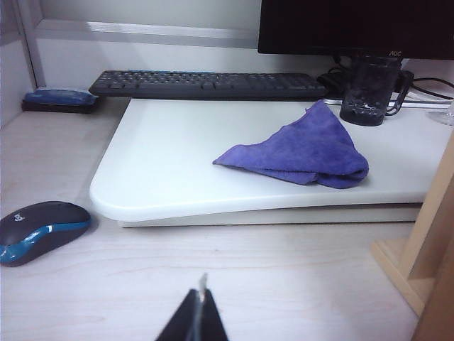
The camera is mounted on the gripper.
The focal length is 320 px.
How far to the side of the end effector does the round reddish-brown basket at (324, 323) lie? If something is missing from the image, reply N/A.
N/A
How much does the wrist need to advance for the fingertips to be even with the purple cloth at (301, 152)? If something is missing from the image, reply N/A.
Still 0.270 m.
